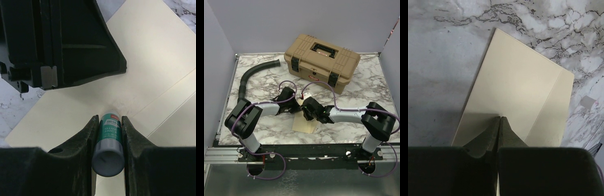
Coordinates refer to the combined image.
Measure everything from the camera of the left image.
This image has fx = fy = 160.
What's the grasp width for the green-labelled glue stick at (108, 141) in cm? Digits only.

1.7

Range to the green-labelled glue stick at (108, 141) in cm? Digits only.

10.4

